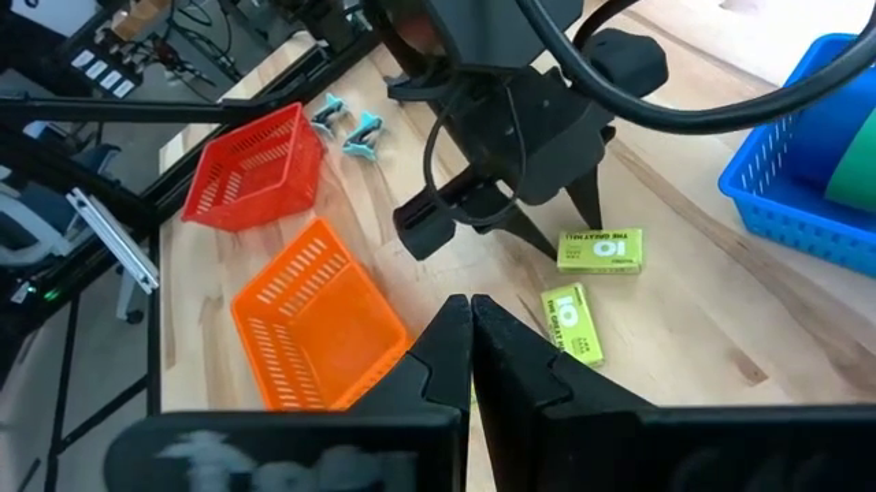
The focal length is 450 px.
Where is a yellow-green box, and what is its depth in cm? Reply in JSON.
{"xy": [597, 252], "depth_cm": 29.8}
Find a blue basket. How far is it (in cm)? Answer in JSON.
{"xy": [786, 211], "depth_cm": 21.6}
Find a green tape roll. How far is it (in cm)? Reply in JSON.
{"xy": [850, 192], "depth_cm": 22.3}
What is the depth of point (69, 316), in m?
2.54
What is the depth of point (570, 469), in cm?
5.2
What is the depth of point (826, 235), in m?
0.22
